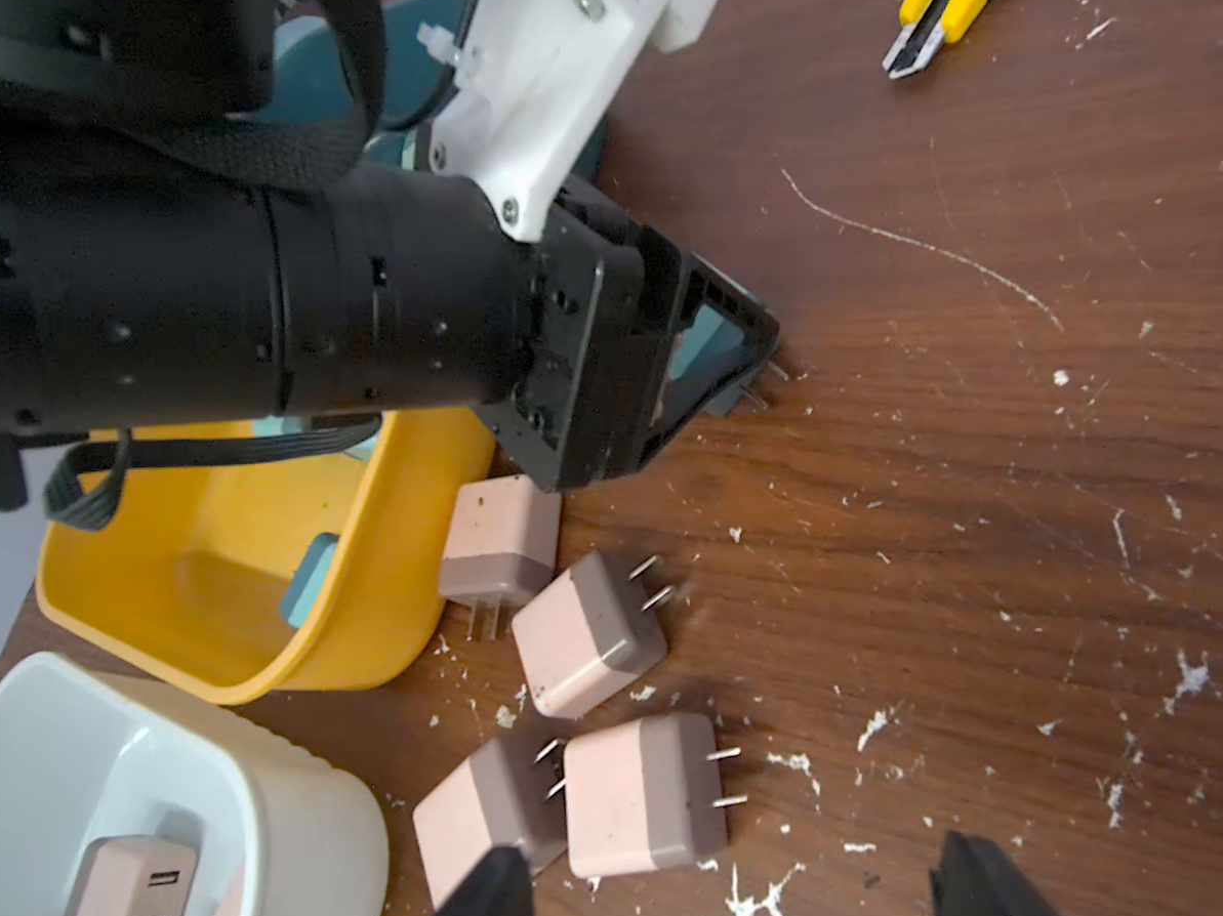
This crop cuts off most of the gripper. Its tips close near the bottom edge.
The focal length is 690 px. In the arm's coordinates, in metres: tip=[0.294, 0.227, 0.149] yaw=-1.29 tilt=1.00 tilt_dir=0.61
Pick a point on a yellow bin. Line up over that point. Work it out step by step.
Yellow bin: at (165, 588)
Going straight down, the gripper lands at: (916, 873)
Error right in the image: about -0.411 m
Error up in the image: about 0.131 m
Image right, in the arm's axes = (cos(yaw), sin(yaw)) = (cos(-1.29), sin(-1.29)) = (0.277, -0.961)
Image up, in the arm's axes = (-sin(yaw), cos(yaw)) = (0.961, 0.277)
Move = error right * image right + error up * image up = -0.411 * (0.277, -0.961) + 0.131 * (0.961, 0.277) = (0.012, 0.431) m
New position = tip + move = (0.294, 0.227) + (0.012, 0.431) = (0.306, 0.658) m
Length of the move = sqrt(0.012^2 + 0.431^2) = 0.431 m
Lined up before moving (within 0.02 m)? 0.431 >= 0.02, so no
